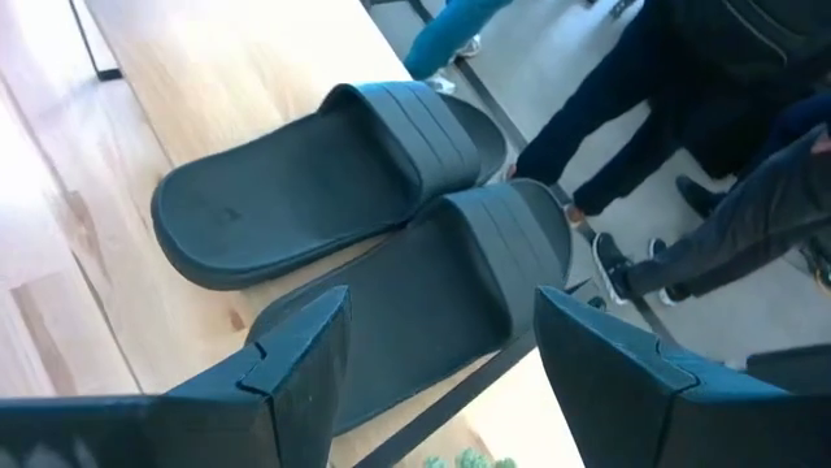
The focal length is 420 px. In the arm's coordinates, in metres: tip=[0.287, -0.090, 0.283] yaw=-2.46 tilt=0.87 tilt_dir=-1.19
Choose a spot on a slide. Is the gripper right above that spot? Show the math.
Slide: pixel (266, 206)
Spot straight below the gripper: (313, 397)
Offset right in the picture ≈ -0.056 m
Offset up in the picture ≈ 0.084 m
Picture right, in the arm's axes = (cos(yaw), sin(yaw)) = (cos(-2.46), sin(-2.46)) = (-0.777, -0.630)
Picture up, in the arm's axes = (-sin(yaw), cos(yaw)) = (0.630, -0.777)
Move = offset right * picture right + offset up * picture up = -0.056 * (-0.777, -0.630) + 0.084 * (0.630, -0.777) = (0.096, -0.030) m
Goal = tip + move = (0.287, -0.090) + (0.096, -0.030) = (0.383, -0.120) m
Distance to move = sqrt(0.096^2 + (-0.030)^2) = 0.101 m
Lined up (within 0.02 m)? 0.101 >= 0.02, so no
